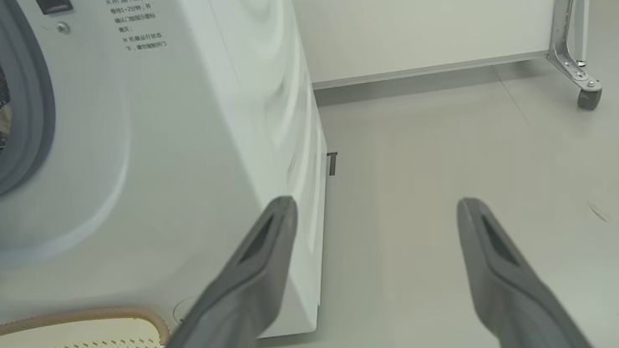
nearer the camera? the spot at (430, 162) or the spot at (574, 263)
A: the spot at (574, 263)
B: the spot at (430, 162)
A

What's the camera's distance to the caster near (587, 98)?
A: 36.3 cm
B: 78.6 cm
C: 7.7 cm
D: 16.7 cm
B

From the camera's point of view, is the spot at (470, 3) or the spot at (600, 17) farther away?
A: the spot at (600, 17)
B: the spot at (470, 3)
A

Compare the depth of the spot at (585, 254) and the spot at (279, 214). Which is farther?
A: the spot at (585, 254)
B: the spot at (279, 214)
A

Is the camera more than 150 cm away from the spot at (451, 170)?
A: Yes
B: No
B

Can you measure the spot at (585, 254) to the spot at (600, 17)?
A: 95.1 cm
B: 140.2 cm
A

